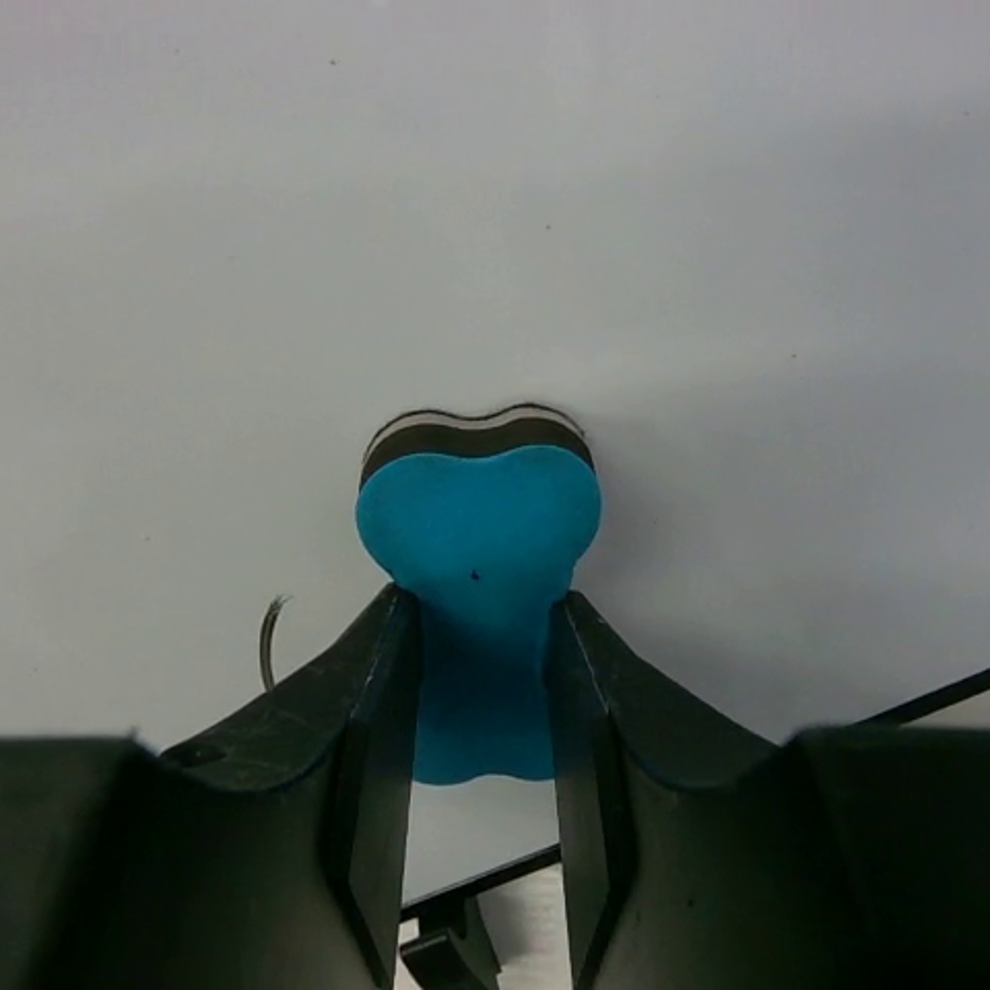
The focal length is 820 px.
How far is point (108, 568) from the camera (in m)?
0.15
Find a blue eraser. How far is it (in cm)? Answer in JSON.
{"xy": [477, 541], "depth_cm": 13.0}
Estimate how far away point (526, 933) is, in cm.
20.8
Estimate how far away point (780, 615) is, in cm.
17.1
